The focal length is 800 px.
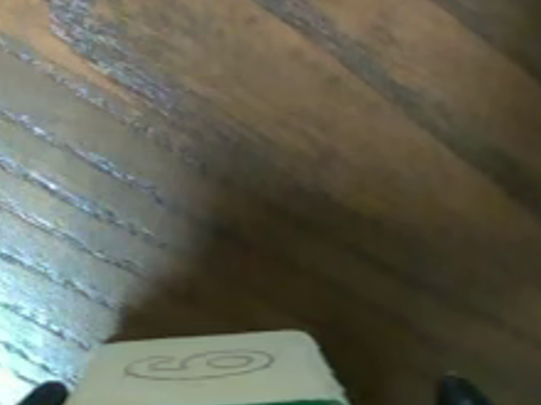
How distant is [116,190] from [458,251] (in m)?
0.05

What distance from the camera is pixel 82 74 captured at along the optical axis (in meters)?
0.11

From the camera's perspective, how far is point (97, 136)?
0.11 meters

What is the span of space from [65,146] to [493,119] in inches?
2.31

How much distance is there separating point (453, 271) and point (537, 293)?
1.2cm

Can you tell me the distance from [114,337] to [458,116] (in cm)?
5.6

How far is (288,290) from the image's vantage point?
110 mm

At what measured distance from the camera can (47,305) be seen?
0.11 m

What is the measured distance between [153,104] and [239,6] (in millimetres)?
18

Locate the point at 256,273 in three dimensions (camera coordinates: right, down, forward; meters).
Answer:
(-0.002, 0.010, 0.110)

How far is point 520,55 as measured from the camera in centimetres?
11.1

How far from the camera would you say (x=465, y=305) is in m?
0.11

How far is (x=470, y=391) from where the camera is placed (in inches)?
3.62

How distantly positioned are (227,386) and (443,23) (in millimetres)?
58

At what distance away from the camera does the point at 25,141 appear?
0.348 feet

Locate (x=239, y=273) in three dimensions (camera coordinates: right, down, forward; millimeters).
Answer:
(-4, 10, 110)

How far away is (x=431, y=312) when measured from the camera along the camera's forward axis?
112 mm

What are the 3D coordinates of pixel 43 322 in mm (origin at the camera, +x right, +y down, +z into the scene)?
(-31, 16, 108)
